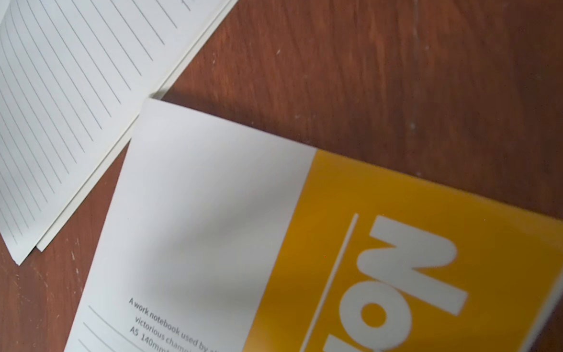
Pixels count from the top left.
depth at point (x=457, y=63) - 10 centimetres
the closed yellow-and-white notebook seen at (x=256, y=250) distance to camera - 11 centimetres
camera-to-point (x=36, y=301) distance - 16 centimetres
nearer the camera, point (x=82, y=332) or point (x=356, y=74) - point (x=356, y=74)
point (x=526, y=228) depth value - 9 centimetres
